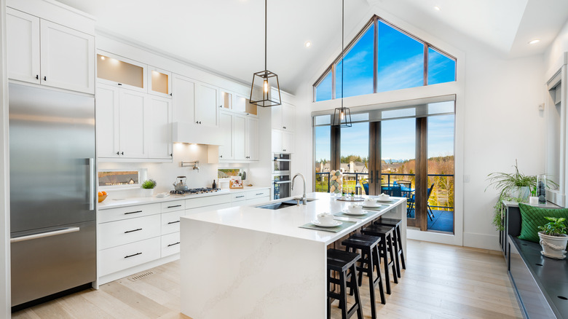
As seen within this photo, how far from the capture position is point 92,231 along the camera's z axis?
2959mm

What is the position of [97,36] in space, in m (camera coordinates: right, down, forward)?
(-2.22, -1.46, 3.29)

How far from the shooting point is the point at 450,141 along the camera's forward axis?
463 cm

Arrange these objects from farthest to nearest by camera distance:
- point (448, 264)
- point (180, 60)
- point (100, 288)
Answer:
point (180, 60) → point (448, 264) → point (100, 288)

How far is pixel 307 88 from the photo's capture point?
20.1 ft

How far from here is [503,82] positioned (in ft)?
13.7

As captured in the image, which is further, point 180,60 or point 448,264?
point 180,60

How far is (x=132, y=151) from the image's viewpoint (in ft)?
11.8

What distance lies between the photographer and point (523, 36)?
10.8 feet

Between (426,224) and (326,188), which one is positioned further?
(326,188)

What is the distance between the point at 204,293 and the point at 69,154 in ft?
6.48

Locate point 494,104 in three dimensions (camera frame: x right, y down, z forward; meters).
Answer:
(3.23, -0.85, 4.25)

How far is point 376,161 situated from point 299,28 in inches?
112

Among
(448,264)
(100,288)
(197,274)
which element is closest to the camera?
(197,274)

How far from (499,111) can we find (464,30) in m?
1.34

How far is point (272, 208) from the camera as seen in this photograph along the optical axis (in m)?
3.21

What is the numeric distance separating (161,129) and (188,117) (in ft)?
1.69

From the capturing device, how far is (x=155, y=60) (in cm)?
386

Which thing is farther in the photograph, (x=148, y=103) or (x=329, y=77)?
(x=329, y=77)

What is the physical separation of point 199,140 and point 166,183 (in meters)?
0.83

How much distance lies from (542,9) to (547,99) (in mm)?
1661

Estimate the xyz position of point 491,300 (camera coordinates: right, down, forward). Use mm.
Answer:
(2026, 1373, 2688)

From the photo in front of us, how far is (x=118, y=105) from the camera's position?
11.3ft
